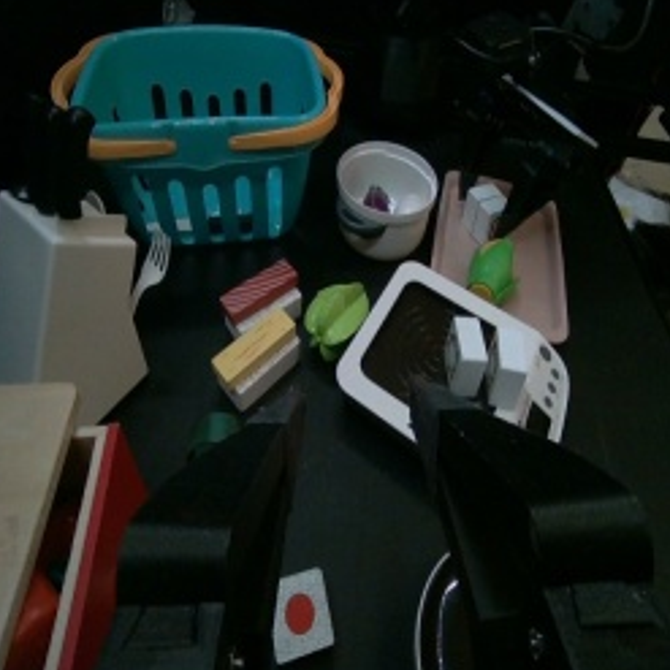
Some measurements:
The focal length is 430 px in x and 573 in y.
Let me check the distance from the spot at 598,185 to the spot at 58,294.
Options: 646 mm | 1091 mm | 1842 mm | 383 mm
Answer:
646 mm
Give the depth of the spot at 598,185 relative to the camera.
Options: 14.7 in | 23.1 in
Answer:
23.1 in
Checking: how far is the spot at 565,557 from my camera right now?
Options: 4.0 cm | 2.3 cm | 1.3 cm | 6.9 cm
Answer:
6.9 cm
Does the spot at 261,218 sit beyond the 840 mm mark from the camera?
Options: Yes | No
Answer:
No
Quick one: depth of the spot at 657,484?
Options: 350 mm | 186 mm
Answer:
350 mm
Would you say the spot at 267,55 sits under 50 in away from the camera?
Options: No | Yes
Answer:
Yes
